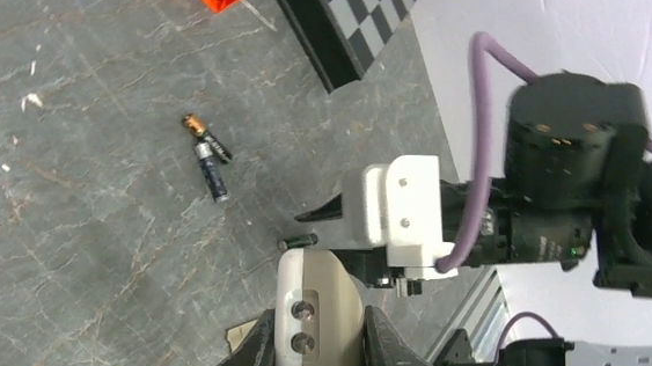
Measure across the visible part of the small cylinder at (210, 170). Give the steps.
True size ≈ 4.2 cm
Endpoints: (200, 142), (222, 200)
Size in the image = sqrt((222 - 200)^2 + (200 - 142)^2) = 62 px
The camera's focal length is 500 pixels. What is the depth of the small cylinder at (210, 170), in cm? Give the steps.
Depth = focal length * true size / size in the image = 500 * 4.2 / 62 = 33.9 cm
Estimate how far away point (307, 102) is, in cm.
46.3
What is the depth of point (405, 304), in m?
0.56
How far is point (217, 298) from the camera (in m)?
0.34
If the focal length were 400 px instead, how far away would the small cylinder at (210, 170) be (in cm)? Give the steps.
Depth = focal length * true size / size in the image = 400 * 4.2 / 62 = 27.1 cm
